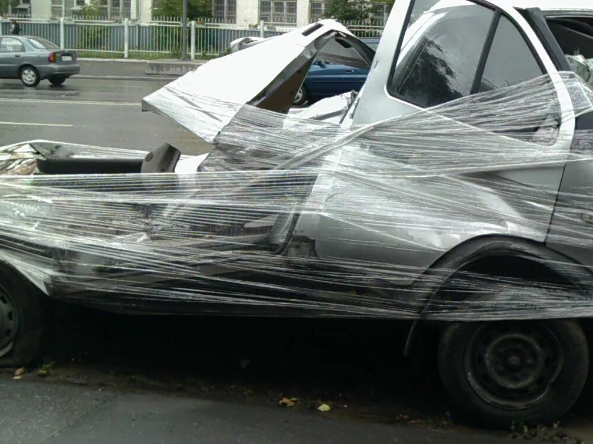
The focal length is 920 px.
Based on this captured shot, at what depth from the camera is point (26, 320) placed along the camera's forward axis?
4.62 m

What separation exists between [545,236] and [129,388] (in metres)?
2.10

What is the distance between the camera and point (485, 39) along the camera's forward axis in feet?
13.5

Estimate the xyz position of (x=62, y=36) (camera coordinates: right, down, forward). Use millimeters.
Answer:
(-9303, -7389, 36800)

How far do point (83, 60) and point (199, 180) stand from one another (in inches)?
1245

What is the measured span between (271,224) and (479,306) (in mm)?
1007

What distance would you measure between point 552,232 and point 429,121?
2.33 ft

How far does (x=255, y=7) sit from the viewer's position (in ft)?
134

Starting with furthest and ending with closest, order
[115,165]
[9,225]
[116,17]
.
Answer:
[116,17] → [115,165] → [9,225]

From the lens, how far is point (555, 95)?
3.87m

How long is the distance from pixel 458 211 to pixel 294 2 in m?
38.0

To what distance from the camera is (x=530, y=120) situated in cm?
388

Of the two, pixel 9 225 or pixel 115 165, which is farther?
pixel 115 165

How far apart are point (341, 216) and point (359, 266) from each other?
23 centimetres

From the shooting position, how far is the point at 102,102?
18.6 meters

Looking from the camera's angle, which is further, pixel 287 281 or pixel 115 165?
pixel 115 165

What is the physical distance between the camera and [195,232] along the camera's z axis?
4309 millimetres

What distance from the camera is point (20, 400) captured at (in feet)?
14.2

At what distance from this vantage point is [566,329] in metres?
3.82

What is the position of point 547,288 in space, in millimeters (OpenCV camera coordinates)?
(1059, 282, 3828)

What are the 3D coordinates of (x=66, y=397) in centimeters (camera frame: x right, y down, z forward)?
(-106, 81, 437)

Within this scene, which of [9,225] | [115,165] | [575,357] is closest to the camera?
[575,357]
